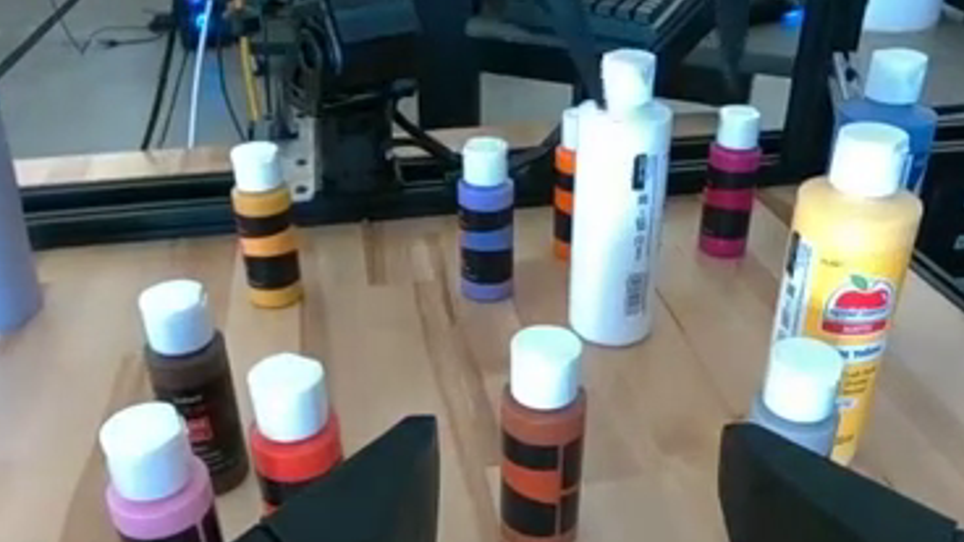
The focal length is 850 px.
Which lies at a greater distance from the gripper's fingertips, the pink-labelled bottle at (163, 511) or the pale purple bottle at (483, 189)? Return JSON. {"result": "pale purple bottle"}
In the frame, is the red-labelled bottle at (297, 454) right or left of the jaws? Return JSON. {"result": "left"}
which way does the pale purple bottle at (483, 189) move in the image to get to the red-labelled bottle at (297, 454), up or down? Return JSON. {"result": "down"}
